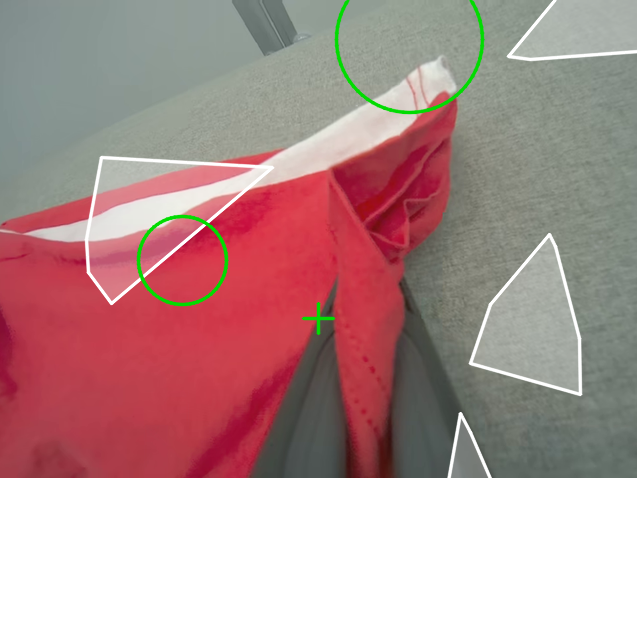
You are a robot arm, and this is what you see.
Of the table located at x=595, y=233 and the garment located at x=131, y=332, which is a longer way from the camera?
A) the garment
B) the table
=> A
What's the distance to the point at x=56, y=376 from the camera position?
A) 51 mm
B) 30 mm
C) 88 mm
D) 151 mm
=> D
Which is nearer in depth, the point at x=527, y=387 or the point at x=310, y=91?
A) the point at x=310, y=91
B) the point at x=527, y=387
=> B
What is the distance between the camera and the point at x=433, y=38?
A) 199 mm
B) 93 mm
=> A
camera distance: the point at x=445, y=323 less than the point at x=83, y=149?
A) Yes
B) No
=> A
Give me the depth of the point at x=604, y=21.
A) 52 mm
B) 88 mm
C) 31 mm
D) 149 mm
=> D
